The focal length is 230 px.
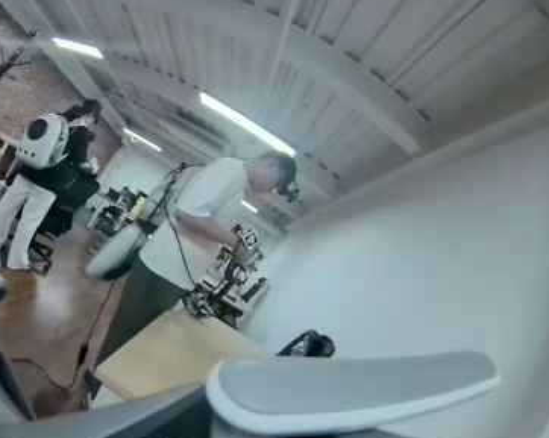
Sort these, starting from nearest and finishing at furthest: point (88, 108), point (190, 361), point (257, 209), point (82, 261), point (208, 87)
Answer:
point (190, 361)
point (88, 108)
point (82, 261)
point (208, 87)
point (257, 209)

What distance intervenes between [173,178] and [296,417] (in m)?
1.181

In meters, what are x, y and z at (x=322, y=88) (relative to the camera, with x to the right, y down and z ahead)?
(0.506, -1.351, 2.319)

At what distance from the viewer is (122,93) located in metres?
3.962

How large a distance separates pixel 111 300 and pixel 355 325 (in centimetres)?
241.5

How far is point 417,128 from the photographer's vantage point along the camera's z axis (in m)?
1.865

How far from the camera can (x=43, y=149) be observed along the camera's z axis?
43.00 inches

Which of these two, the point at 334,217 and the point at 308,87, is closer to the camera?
the point at 308,87

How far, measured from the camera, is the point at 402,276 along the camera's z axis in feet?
4.206

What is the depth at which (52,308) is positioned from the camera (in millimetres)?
1222

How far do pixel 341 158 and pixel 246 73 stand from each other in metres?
1.596

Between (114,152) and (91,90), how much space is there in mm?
1783

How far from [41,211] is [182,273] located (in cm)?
134.7

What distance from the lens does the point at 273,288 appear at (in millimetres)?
3493

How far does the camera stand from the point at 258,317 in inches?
125.43

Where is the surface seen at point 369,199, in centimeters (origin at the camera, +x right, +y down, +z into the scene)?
(104.2, -23.9, 252.4)

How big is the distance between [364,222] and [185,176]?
1776 mm

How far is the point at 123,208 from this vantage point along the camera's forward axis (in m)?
4.236

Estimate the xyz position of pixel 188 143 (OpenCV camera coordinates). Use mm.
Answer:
(-1672, -1584, 4447)

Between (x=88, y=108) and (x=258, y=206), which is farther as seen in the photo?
(x=258, y=206)

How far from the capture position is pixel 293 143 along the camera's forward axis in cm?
350.3

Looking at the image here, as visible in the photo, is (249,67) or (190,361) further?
(249,67)

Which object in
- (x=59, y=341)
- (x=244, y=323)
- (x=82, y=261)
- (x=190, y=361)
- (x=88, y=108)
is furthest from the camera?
(x=244, y=323)
